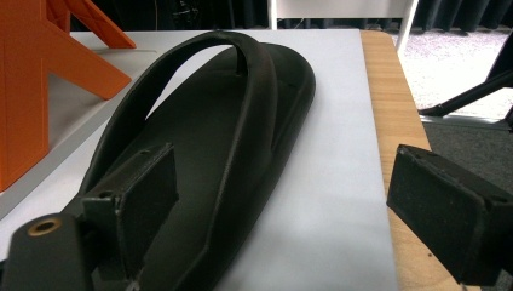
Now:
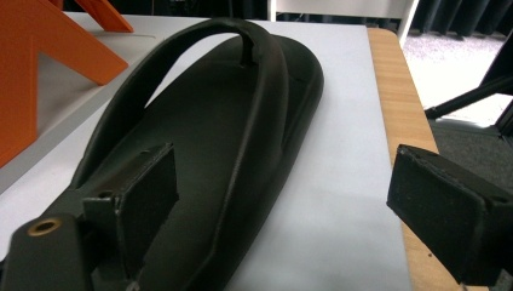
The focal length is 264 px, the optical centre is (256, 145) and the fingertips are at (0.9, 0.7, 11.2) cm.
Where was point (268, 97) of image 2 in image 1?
[257, 103]
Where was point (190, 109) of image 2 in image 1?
[188, 118]
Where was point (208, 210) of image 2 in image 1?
[204, 211]
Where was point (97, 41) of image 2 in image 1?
[101, 59]
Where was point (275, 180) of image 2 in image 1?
[265, 180]
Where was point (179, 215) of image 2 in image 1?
[177, 216]
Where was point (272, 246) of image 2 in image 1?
[264, 245]
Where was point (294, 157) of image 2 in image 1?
[286, 158]
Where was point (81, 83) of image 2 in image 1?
[88, 98]
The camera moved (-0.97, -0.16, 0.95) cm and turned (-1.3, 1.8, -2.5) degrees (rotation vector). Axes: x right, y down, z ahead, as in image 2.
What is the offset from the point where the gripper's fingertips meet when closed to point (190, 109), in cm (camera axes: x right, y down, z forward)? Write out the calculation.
Same point in image 1: (188, 118)
Lens distortion: small
Corrected for the turn = (188, 118) rotated by (1.3, -1.8, 2.5) degrees = (180, 109)
Parallax in x = 180 - 190 = -10 px
Pixels from centre = 180 - 256 = -76 px
Depth = (focal length * move right - pixels from centre * move ahead) / parallax = (264 * (-0.97) - (-76) * 0.95) / (-10) = (-256.08 - (-72.2)) / (-10) = -183.88 / (-10) = 18.4 cm
Right of the camera = (x - centre x) * depth / focal length = (190 - 256) * 18.4 / 264 = -4.6 cm
Down from the camera = (y - centre y) * depth / focal length = (109 - 145) * 18.4 / 264 = -2.5 cm
From the fingertips = (right, down, depth) - fingertips = (-4.6, -2.5, 18.4) - (0.9, 0.7, 11.2) = (-5.5, -3.2, 7.2) cm
Is that point where the fingertips would close? no
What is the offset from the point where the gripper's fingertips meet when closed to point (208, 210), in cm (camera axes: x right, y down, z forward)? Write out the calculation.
Same point in image 1: (204, 211)
Lens distortion: small
Corrected for the turn = (204, 211) rotated by (1.3, -1.8, 2.5) degrees = (193, 203)
Parallax in x = 193 - 208 = -15 px
Pixels from centre = 193 - 256 = -63 px
Depth = (focal length * move right - pixels from centre * move ahead) / parallax = (264 * (-0.97) - (-63) * 0.95) / (-15) = (-256.08 - (-59.85)) / (-15) = -196.23 / (-15) = 13.1 cm
Right of the camera = (x - centre x) * depth / focal length = (208 - 256) * 13.1 / 264 = -2.4 cm
Down from the camera = (y - centre y) * depth / focal length = (210 - 145) * 13.1 / 264 = 3.2 cm
From the fingertips = (right, down, depth) - fingertips = (-2.4, 3.2, 13.1) - (0.9, 0.7, 11.2) = (-3.3, 2.5, 1.9) cm
Is that point where the fingertips would close? no
